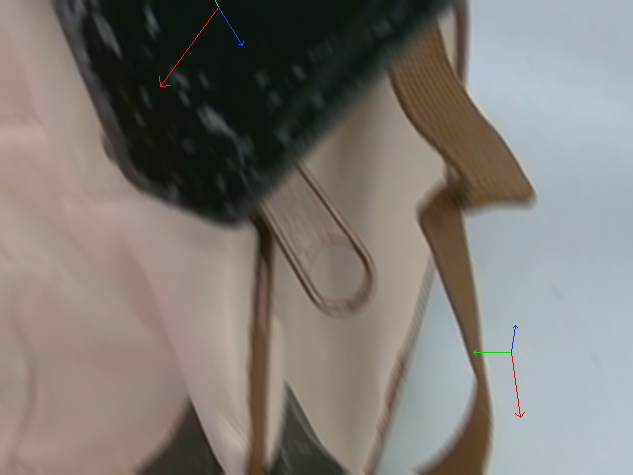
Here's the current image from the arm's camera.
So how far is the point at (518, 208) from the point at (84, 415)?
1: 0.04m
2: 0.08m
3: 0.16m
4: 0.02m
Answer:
3
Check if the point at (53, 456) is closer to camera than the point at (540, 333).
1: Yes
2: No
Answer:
1
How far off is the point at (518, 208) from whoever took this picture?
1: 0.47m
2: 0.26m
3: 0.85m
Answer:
2
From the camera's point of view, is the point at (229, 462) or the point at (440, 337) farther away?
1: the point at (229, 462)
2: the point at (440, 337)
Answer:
2
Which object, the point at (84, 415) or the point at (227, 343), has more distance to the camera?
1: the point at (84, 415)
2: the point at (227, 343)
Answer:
1
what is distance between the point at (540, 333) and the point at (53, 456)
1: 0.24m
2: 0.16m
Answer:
2
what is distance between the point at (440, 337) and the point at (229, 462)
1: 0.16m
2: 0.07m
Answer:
1
